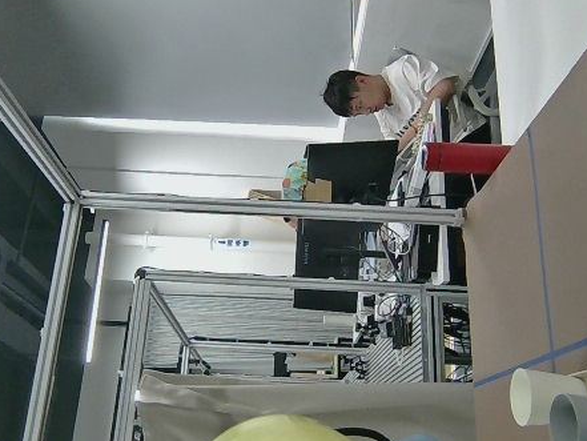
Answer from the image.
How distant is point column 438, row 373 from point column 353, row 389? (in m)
~0.296 m
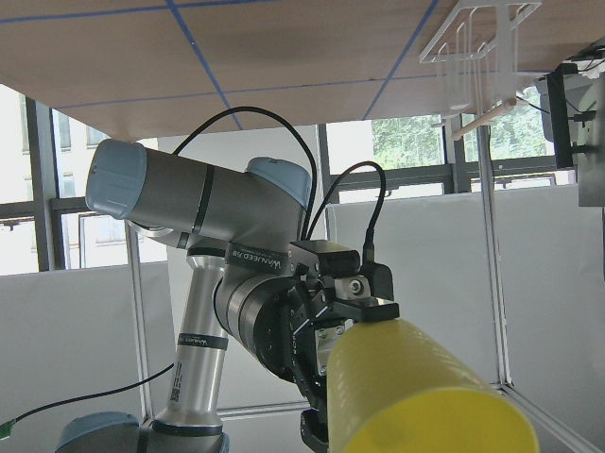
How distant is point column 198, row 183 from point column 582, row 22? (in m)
~0.786 m
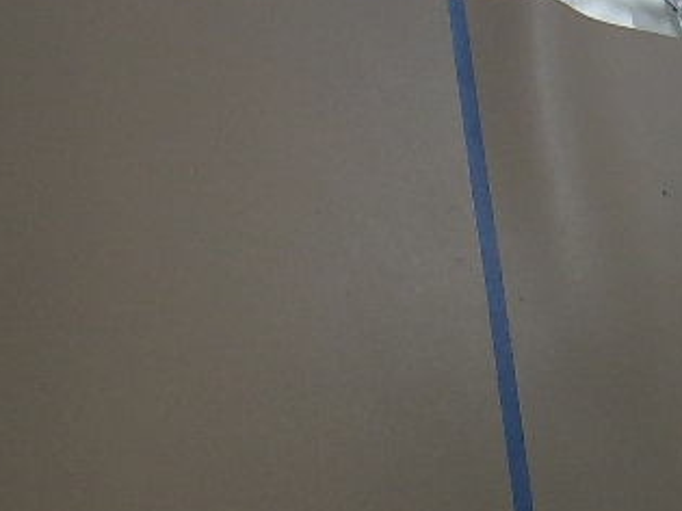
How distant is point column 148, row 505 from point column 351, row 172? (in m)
~0.194 m
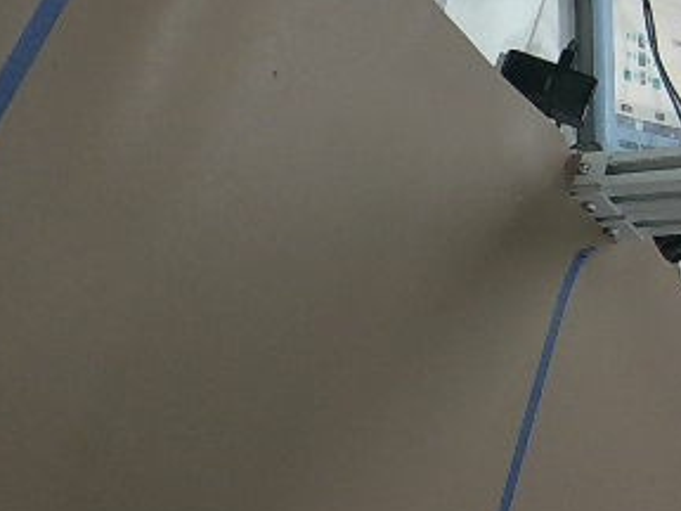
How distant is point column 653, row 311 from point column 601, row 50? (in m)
~0.238 m
